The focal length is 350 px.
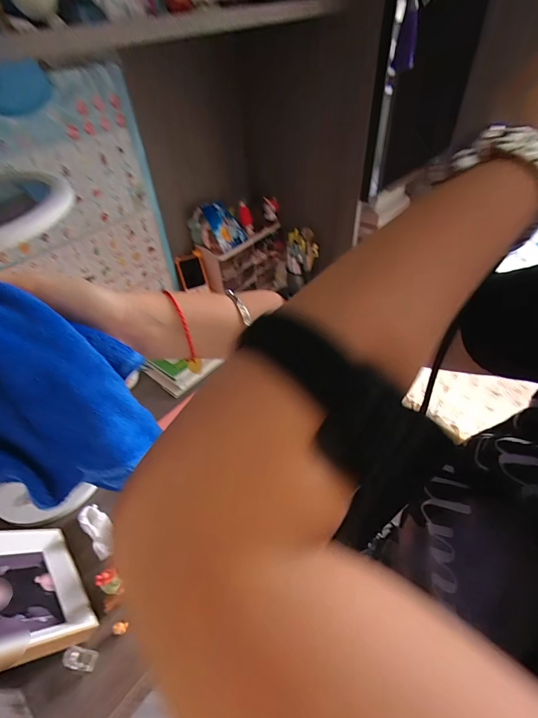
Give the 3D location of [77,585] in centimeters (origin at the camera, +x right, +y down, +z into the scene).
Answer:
(-29.2, 34.6, 51.0)

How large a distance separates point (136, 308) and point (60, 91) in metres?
0.560

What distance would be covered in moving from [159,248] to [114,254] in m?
0.111

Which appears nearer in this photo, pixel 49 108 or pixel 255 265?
pixel 49 108

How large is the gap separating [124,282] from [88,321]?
0.610 meters

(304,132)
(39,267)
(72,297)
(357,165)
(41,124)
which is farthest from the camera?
(357,165)

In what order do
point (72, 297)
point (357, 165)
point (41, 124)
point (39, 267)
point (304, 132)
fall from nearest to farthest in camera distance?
point (72, 297) → point (41, 124) → point (39, 267) → point (304, 132) → point (357, 165)

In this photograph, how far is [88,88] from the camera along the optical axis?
22.98 inches

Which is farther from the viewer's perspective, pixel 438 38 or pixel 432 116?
pixel 432 116

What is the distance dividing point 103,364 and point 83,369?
13mm

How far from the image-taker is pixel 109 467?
0.714 ft

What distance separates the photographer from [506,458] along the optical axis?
190 mm

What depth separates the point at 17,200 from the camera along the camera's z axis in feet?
1.851

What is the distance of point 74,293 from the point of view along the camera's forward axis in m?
0.223

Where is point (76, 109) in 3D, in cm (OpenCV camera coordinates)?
(-32.9, -42.0, 58.5)

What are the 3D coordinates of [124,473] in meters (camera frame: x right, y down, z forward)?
(-0.095, 0.075, 0.221)

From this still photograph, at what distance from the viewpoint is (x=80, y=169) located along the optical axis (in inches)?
24.45

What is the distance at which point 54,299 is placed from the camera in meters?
0.217

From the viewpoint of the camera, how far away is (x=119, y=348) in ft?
0.759

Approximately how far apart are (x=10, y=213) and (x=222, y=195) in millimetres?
535

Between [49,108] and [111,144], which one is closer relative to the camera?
[49,108]

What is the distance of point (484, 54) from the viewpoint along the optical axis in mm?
789

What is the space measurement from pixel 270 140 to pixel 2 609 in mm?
1025
